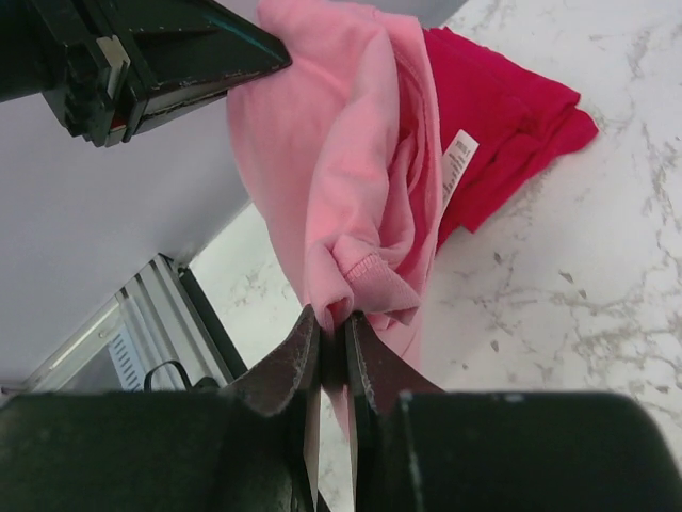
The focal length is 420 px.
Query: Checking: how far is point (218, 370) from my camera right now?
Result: 48.8 cm
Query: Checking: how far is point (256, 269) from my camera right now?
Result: 52.6 cm
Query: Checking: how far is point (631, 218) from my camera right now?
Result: 37.9 cm
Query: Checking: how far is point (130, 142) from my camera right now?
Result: 48.0 cm
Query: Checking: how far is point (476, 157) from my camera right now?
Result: 39.5 cm
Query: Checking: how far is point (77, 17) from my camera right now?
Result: 13.2 cm
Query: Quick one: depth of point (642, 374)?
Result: 33.2 cm
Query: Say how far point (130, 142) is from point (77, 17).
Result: 38.7 cm
